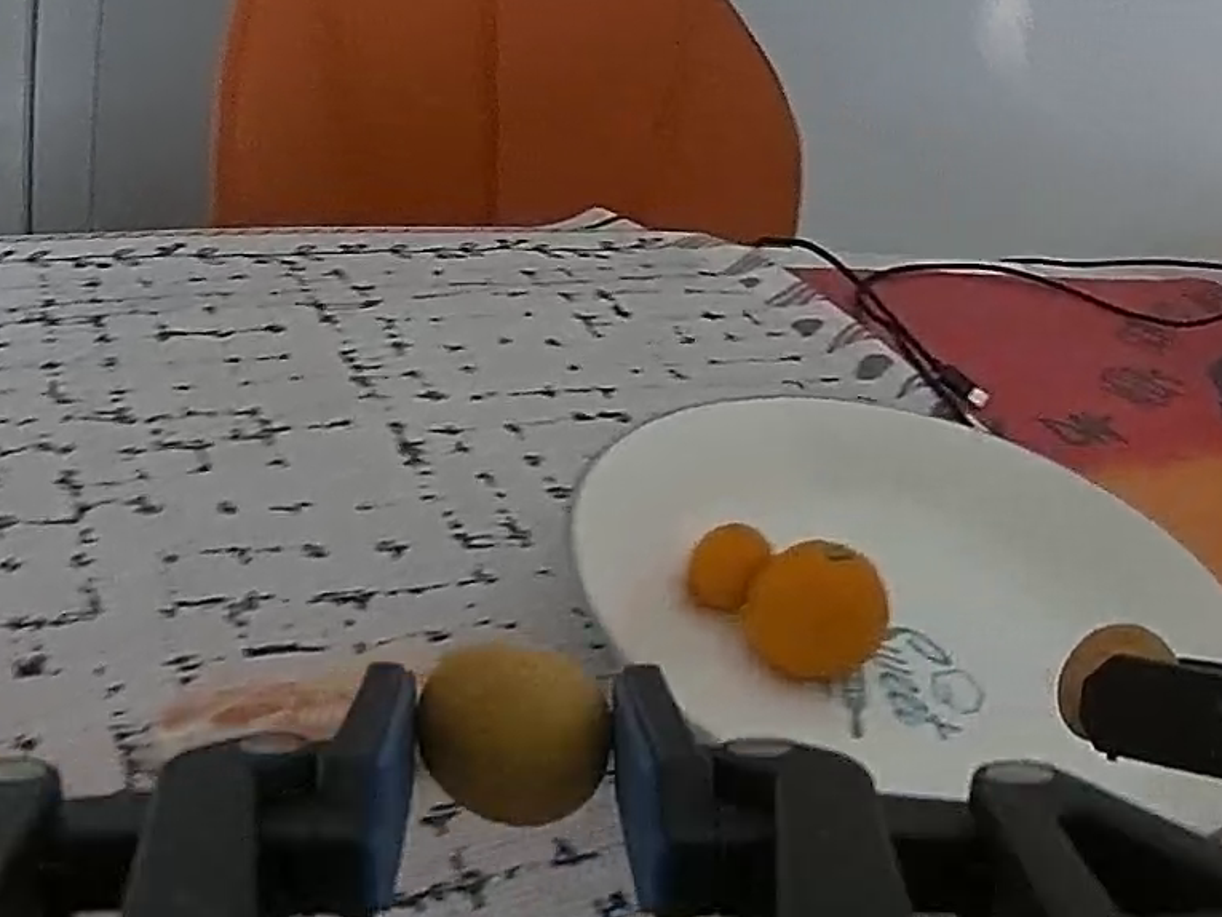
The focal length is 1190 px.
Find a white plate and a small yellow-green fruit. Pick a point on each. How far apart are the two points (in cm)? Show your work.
White plate: pixel (997, 553), depth ~ 36.2 cm
Small yellow-green fruit: pixel (510, 718), depth ~ 13.4 cm
Difference in the image plane ~ 15.5 cm
Depth difference = 36.2 - 13.4 = 22.8 cm
Distance = sqrt(difference in the image plane**2 + depth difference**2) = sqrt(15.5**2 + 22.8**2) = 27.6 cm
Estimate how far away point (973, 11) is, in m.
1.066
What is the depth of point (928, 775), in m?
0.280
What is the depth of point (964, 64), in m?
1.085
